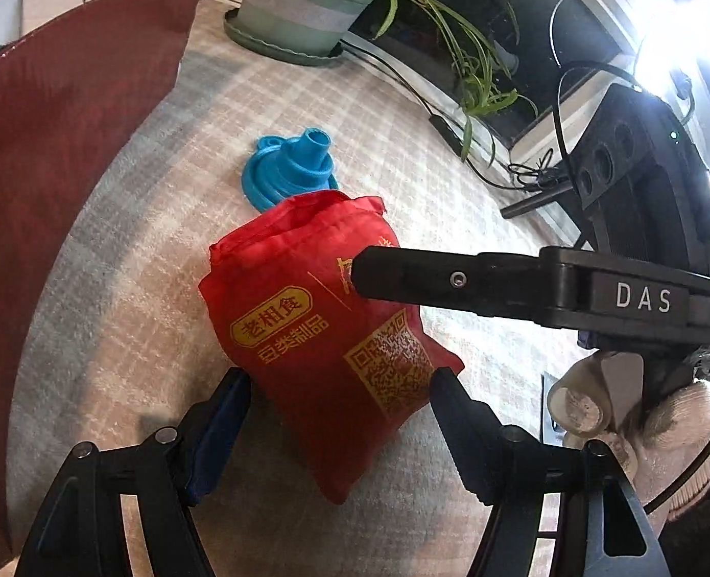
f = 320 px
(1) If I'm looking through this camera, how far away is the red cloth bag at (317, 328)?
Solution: 11.3 cm
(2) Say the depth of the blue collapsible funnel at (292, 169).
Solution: 15.9 cm
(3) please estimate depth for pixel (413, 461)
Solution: 15.0 cm
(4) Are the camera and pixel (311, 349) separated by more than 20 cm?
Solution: no
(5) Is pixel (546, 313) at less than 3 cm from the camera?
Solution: no
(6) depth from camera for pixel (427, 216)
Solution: 25.2 cm
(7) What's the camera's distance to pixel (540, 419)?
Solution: 22.5 cm
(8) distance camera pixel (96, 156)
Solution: 10.6 cm
